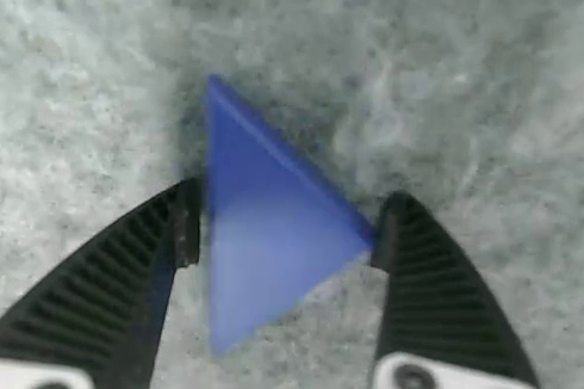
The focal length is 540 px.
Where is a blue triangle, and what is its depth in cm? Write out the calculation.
Pixel: (269, 215)
Edges: (209, 214), (360, 212)
Size in pixels = √((360 - 209)² + (214 - 212)²) = 151 px
Actual size ≈ 3.3 cm
Distance from the camera = focal length × actual size / size in pixels = 540 × 3.3 / 151 = 11.8 cm
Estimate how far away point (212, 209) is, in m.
0.114
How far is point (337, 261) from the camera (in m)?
0.119
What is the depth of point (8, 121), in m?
0.115
